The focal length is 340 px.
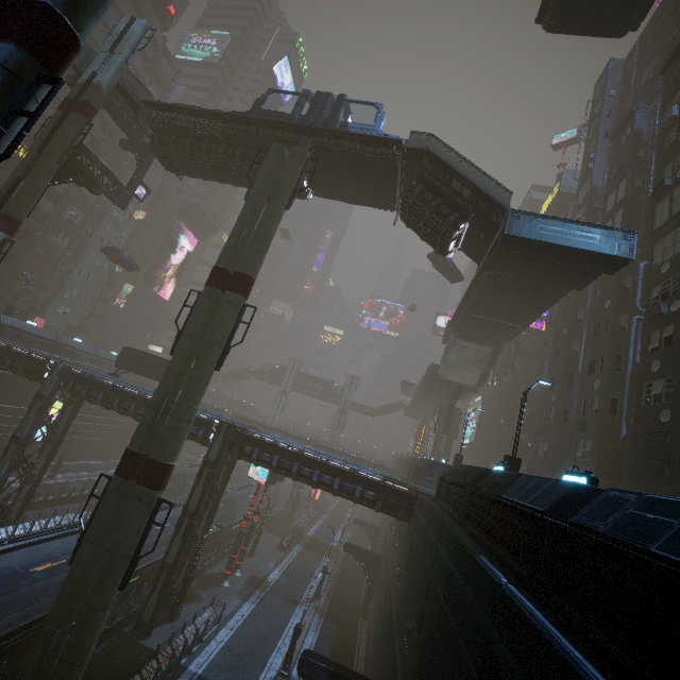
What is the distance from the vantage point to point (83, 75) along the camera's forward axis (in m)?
23.0

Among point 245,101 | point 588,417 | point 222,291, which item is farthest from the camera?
point 245,101

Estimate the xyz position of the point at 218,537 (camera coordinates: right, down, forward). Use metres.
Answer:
(-11.47, 18.59, 32.06)

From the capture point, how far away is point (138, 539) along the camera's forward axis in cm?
1350

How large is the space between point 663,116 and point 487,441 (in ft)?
127

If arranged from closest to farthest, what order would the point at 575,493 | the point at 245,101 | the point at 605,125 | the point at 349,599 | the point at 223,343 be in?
1. the point at 575,493
2. the point at 223,343
3. the point at 349,599
4. the point at 605,125
5. the point at 245,101

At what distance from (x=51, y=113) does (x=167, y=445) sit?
47.2m

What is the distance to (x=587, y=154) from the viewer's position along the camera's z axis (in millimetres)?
37125

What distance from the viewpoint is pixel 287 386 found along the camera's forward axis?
3039 inches

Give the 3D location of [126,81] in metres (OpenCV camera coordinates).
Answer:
(-15.39, -18.69, 24.56)

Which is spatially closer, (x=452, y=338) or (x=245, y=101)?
(x=452, y=338)

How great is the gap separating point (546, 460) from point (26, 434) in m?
38.2

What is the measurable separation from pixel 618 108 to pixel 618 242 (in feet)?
105

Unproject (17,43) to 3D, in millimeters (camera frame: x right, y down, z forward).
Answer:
(-5865, -5401, 6184)

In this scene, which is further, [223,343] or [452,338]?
[452,338]

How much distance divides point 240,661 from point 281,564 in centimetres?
1515

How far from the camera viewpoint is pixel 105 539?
13562 mm

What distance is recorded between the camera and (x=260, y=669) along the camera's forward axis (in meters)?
19.3

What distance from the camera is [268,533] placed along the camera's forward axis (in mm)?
41438

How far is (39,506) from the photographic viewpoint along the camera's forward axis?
28703mm

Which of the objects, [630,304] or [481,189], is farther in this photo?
[630,304]

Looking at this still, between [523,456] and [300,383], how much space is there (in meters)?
51.5

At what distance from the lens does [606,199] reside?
96.9 ft
